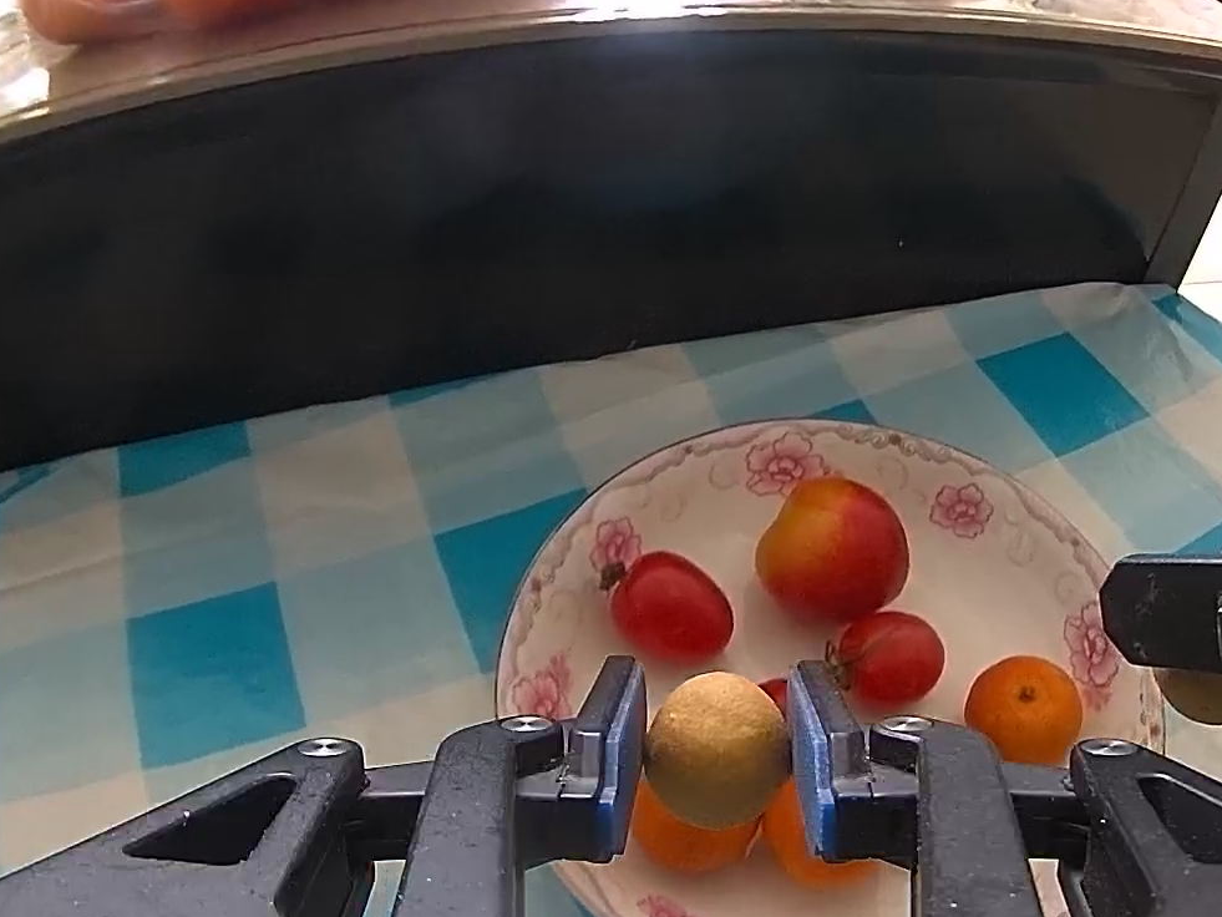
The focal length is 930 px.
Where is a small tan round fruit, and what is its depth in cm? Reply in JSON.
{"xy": [714, 754], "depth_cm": 13.7}
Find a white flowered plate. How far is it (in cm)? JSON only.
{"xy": [1005, 573], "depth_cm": 28.6}
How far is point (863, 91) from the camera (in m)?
0.295
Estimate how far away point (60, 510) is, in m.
0.283
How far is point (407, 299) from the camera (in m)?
0.307
